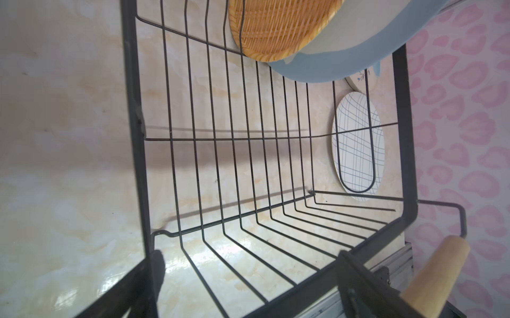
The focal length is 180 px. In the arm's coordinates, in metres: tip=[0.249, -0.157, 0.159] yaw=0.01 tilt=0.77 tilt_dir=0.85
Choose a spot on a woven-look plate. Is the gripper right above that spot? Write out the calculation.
Woven-look plate: at (282, 24)
Spot straight below the gripper: (179, 212)
Offset right in the image ≈ 0.107 m
Offset up in the image ≈ 0.228 m
Image right, in the arm's axes = (cos(yaw), sin(yaw)) = (cos(0.01), sin(0.01)) = (1.000, 0.010)
Image up, in the arm's axes = (-sin(yaw), cos(yaw)) = (-0.010, 1.000)
Move = offset right · image right + offset up · image up = 0.107 · (1.000, 0.010) + 0.228 · (-0.010, 1.000) = (0.105, 0.229) m
New position = tip + move = (0.249, -0.157) + (0.105, 0.229) = (0.354, 0.072) m
Length of the move = √(0.105² + 0.229²) = 0.252 m
Lined up (within 0.02 m)? 0.252 ≥ 0.02, so no
